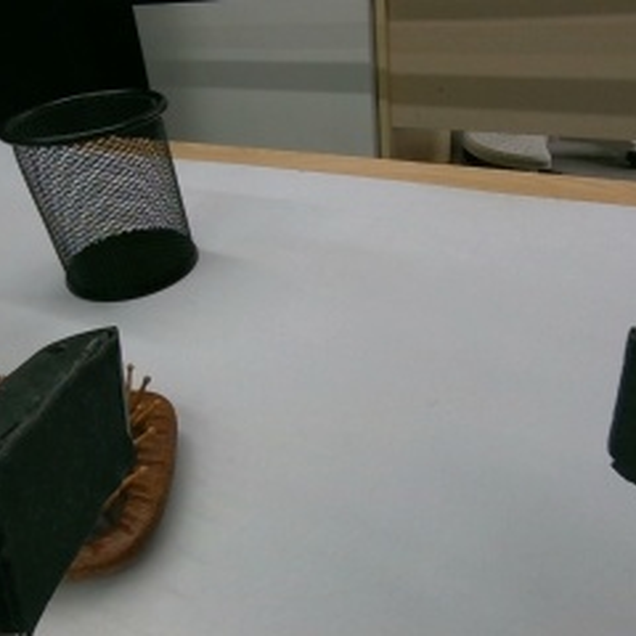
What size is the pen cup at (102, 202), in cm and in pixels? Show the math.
Physical size ≈ 12.5 cm
Edges: (80, 97), (122, 297)
Apparent size = sqrt((122 - 80)^2 + (297 - 97)^2) = 204 px
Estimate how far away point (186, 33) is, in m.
1.625
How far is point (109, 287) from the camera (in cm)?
33.1
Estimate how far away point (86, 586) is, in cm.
18.6
